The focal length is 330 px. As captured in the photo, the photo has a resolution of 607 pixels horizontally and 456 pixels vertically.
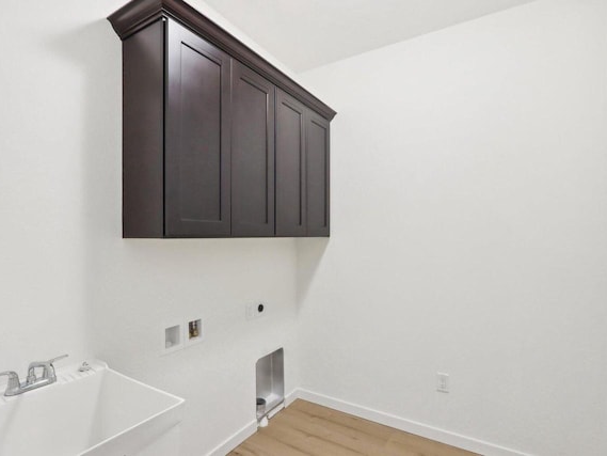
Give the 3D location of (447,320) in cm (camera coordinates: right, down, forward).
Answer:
(99, 64, 234)

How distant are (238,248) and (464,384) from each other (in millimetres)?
1779

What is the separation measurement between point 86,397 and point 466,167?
8.01ft

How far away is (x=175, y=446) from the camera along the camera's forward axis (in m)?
1.15

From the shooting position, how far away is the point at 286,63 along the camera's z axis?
2.84 m

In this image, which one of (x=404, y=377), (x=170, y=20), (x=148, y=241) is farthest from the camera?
(x=404, y=377)

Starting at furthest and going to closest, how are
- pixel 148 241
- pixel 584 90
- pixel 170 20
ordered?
pixel 584 90, pixel 148 241, pixel 170 20

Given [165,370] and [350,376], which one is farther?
[350,376]

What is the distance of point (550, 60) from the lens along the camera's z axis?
2064 millimetres

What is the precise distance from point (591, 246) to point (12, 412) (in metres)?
2.80

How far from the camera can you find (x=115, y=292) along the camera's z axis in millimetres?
1529

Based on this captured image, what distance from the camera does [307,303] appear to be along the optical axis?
291cm

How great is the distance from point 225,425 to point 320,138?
2.15 m

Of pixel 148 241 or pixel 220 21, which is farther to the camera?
pixel 220 21

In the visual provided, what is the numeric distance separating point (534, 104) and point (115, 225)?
2.48m

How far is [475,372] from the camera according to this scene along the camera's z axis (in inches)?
88.5

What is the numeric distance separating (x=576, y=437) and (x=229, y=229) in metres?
2.31

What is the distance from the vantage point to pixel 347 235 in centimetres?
273

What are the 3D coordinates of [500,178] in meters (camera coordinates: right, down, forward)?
(1.26, -0.31, 2.19)

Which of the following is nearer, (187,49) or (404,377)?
(187,49)

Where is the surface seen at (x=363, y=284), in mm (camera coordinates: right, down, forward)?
(467, 445, 2649)

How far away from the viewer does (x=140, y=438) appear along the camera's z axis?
1.02m

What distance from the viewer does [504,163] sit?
2.18 m
